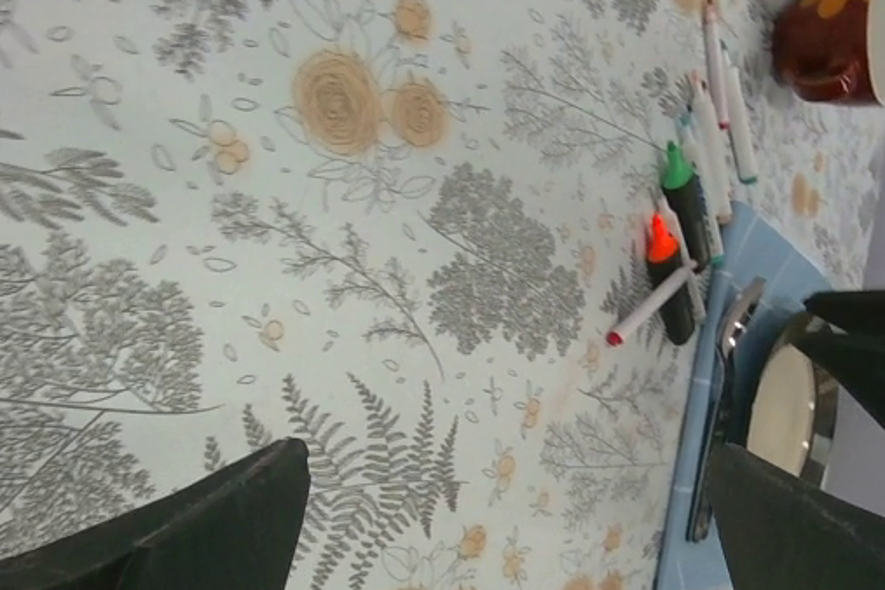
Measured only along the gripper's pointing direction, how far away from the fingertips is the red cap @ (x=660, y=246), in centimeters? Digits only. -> 26.1
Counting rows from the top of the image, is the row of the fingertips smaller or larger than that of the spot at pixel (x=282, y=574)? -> smaller
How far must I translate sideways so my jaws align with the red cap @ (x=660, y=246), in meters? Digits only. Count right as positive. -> 0.094
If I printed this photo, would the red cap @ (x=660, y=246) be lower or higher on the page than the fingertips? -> higher
